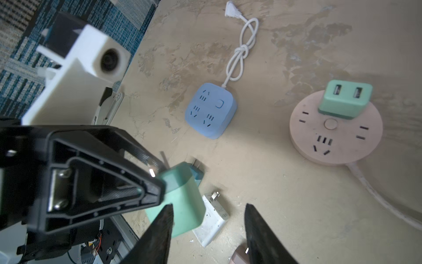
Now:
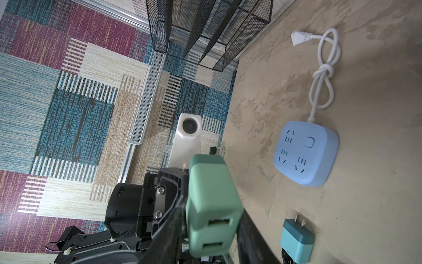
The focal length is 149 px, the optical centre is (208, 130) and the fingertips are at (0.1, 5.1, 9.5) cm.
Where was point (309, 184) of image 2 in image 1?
[210, 136]
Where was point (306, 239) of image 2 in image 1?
[198, 176]
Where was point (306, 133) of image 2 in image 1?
[218, 96]
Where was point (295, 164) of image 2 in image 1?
[204, 119]
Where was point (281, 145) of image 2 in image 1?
[195, 102]
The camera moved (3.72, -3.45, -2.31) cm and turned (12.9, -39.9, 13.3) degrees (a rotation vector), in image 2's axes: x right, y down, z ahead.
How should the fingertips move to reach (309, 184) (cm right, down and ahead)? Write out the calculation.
Same point in image 1: (210, 136)
Lens distortion: small
With the camera's turn undone = (210, 136) rotated by (-12.9, 39.9, -13.3) degrees = (346, 163)
Shift in x = 346 - 309 = 37 px
Pixels from centre = 346 - 208 = 138 px
Depth = (focal length * move right - pixels from centre * move ahead) / shift = (149 * 3.72 - 138 * (-2.31)) / 37 = (554.28 - (-318.78)) / 37 = 873.06 / 37 = 23.6 cm
Right of the camera: about 16.0 cm
Down from the camera: about 7.9 cm
From the fingertips = (right, down, depth) - fingertips = (16.0, 7.9, 23.6) - (0.1, 5.1, 9.5) = (15.9, 2.8, 14.1) cm
Between the fingers? no
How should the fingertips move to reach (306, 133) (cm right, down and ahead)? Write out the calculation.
Same point in image 1: (218, 96)
Lens distortion: small
With the camera's turn undone = (218, 96) rotated by (-12.9, 39.9, -13.3) degrees = (339, 109)
Shift in x = 339 - 306 = 33 px
Pixels from centre = 339 - 208 = 131 px
Depth = (focal length * move right - pixels from centre * move ahead) / shift = (149 * 3.72 - 131 * (-2.31)) / 33 = (554.28 - (-302.61)) / 33 = 856.89 / 33 = 26.0 cm
Right of the camera = (x - centre x) * depth / focal length = (306 - 208) * 26.0 / 149 = 17.1 cm
Down from the camera = (y - centre y) * depth / focal length = (133 - 130) * 26.0 / 149 = 0.5 cm
From the fingertips = (right, down, depth) - fingertips = (17.1, 0.5, 26.0) - (0.1, 5.1, 9.5) = (17.0, -4.6, 16.5) cm
Between the fingers? no
